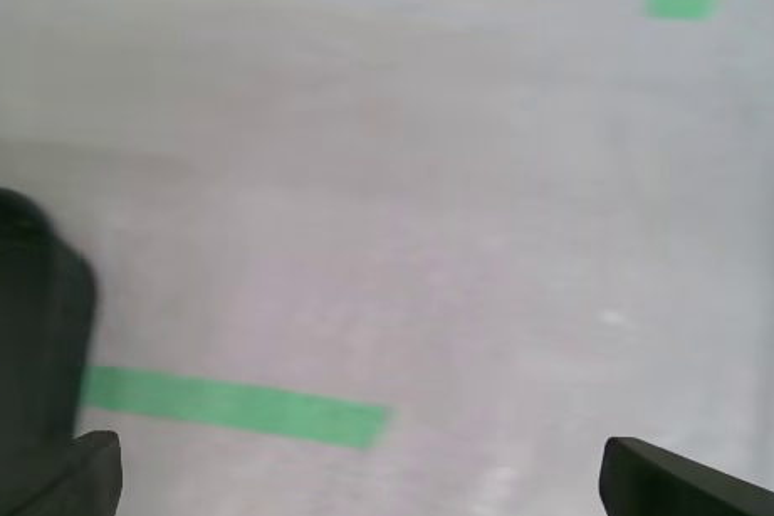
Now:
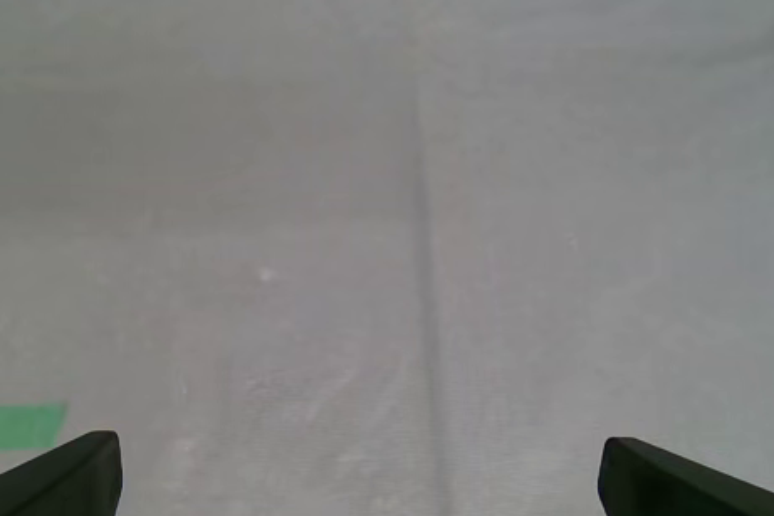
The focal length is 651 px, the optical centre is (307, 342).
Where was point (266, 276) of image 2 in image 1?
[608, 321]
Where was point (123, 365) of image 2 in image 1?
[452, 381]
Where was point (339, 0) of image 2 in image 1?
[723, 59]
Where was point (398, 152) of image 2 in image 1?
[761, 221]
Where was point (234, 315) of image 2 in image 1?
[570, 353]
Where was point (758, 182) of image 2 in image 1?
out of view
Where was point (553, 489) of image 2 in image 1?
out of view
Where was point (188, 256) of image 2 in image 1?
[534, 286]
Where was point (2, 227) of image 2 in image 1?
[353, 222]
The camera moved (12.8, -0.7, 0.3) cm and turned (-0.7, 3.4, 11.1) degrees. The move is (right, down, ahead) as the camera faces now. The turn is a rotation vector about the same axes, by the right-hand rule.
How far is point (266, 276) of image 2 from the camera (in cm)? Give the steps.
Match in image 1: (608, 321)
Lens distortion: small
With the camera's turn undone = (608, 321) rotated by (0.7, -3.4, -11.1) degrees = (553, 261)
Shift in x = 553 - 266 = 287 px
Pixels from centre = 553 - 307 = 246 px
Depth = (focal length * move right - pixels from centre * move ahead) / shift = (651 * 12.8 - 246 * 0.3) / 287 = (8332.8 - 73.8) / 287 = 8259 / 287 = 28.8 cm
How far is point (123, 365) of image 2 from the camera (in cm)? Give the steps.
Match in image 1: (452, 381)
Lens distortion: small
With the camera's turn undone = (452, 381) rotated by (0.7, -3.4, -11.1) degrees = (416, 348)
Shift in x = 416 - 123 = 293 px
Pixels from centre = 416 - 307 = 109 px
Depth = (focal length * move right - pixels from centre * move ahead) / shift = (651 * 12.8 - 109 * 0.3) / 293 = (8332.8 - 32.7) / 293 = 8300.1 / 293 = 28.3 cm
